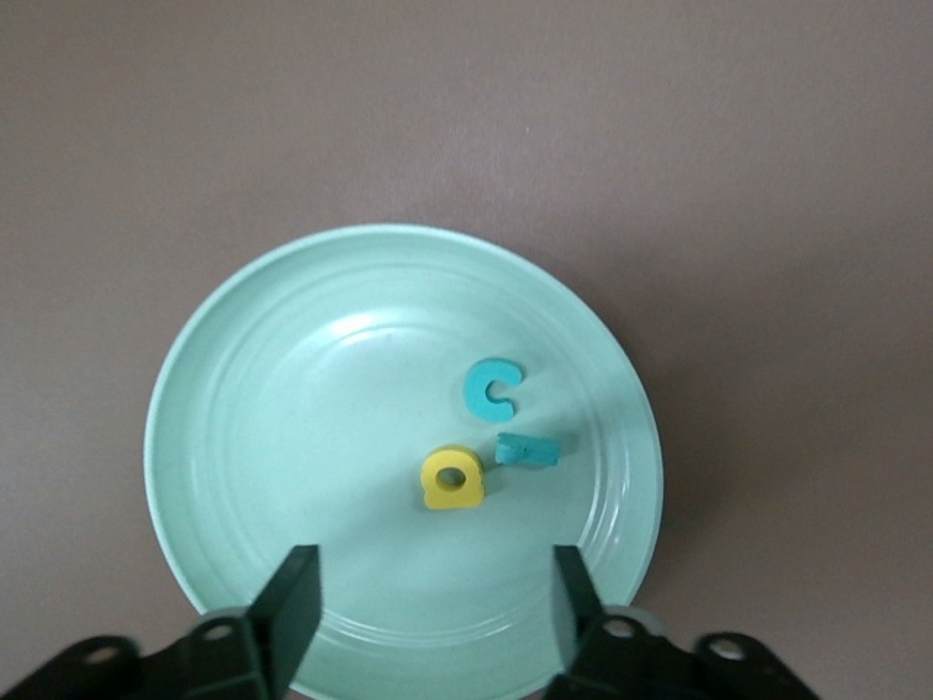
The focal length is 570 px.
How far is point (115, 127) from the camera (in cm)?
22.1
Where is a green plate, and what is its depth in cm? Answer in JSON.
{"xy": [309, 387], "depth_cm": 22.7}
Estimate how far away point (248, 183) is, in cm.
22.2
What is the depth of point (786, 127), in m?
0.20
